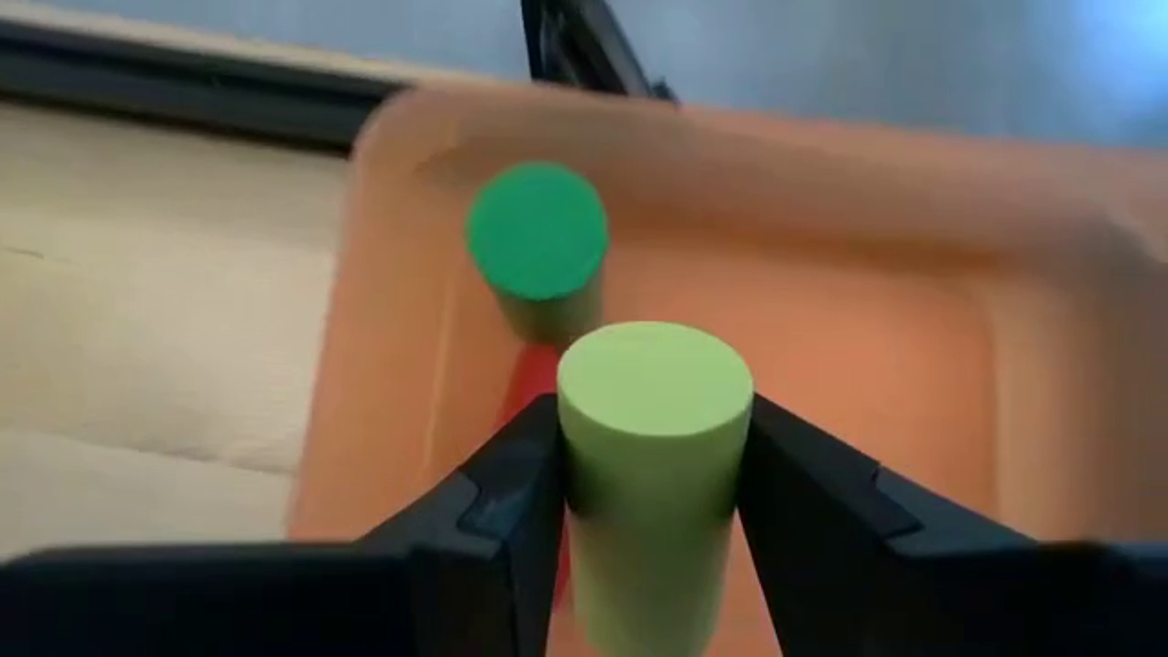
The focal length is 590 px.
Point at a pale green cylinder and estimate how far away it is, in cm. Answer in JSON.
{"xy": [652, 429], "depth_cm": 8.0}
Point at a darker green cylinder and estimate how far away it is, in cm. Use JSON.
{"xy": [533, 239], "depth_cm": 11.0}
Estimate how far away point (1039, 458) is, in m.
0.16
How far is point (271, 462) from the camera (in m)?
0.17
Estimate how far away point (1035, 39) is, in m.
0.18
